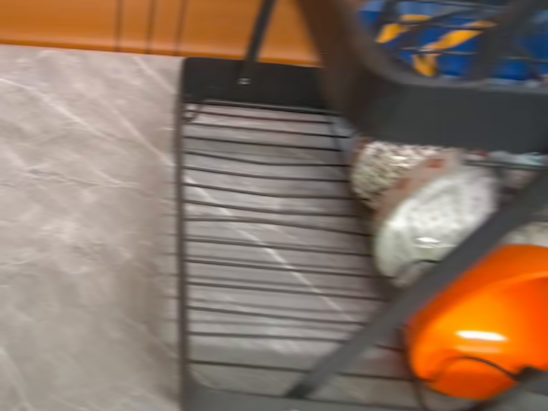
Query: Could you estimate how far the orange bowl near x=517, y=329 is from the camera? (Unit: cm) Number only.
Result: 36.8
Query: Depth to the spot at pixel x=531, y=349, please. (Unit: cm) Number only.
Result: 37.3
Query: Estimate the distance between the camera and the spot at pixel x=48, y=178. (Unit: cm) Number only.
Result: 35.8
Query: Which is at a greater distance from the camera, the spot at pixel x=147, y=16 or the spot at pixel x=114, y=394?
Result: spot at pixel x=147, y=16
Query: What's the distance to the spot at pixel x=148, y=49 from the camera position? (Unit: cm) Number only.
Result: 52.9
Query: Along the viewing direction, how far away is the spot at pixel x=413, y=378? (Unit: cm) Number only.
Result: 36.1
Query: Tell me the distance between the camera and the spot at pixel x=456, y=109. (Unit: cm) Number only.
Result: 13.4
